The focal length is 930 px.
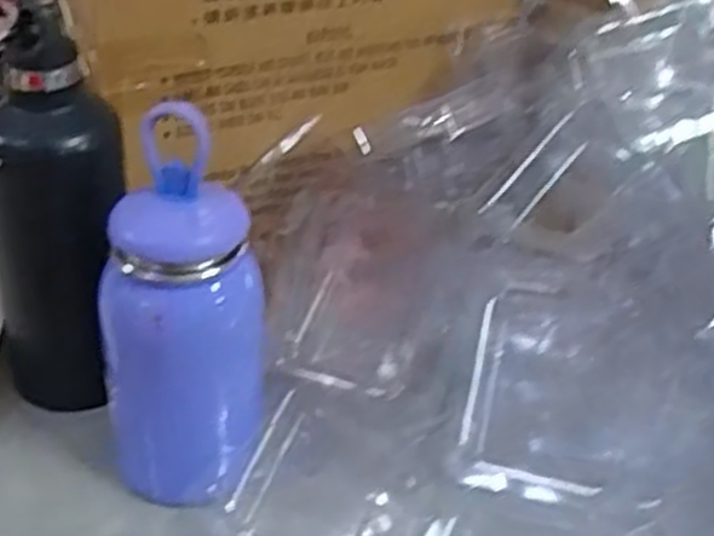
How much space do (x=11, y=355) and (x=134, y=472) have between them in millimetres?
113

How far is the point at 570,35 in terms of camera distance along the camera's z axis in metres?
0.492

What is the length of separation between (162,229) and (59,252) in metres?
0.114

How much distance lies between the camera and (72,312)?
19.78 inches

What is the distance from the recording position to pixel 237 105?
54.4 centimetres

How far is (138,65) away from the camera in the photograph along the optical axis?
0.499 metres

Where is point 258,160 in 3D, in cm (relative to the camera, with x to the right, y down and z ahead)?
(-6.2, -6.7, 56.8)

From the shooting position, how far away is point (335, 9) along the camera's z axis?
0.540 m

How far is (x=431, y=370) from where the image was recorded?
44.6 cm

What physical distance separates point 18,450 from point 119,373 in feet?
0.338

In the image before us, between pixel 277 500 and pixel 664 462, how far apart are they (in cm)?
17.3

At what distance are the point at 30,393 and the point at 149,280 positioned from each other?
0.550ft

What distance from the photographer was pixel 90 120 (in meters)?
0.436

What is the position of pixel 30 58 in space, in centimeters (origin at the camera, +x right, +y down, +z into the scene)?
(-15.4, -9.9, 42.1)

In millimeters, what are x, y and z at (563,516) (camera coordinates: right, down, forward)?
(87, 105, 419)

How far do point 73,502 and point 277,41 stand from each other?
27.6cm

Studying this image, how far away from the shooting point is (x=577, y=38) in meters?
0.491

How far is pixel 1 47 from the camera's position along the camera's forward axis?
1.420 feet
